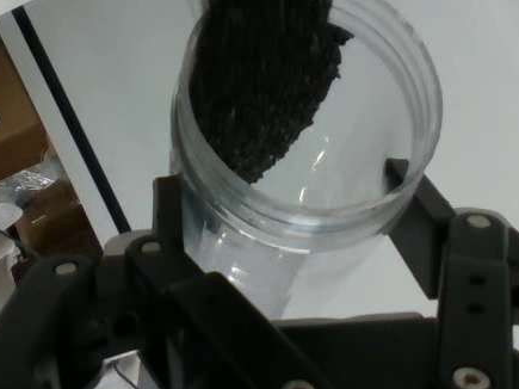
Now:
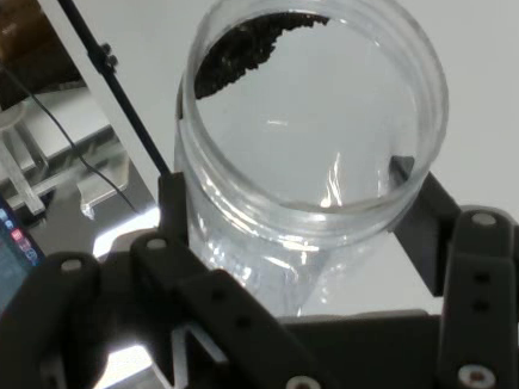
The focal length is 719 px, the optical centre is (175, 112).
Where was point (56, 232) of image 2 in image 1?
out of view
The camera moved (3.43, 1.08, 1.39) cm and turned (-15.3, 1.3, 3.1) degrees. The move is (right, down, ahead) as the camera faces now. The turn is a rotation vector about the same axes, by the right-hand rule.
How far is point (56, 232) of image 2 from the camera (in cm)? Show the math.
In image 1: out of view, so can't triangulate
Depth by eye ≈ 463.9 cm
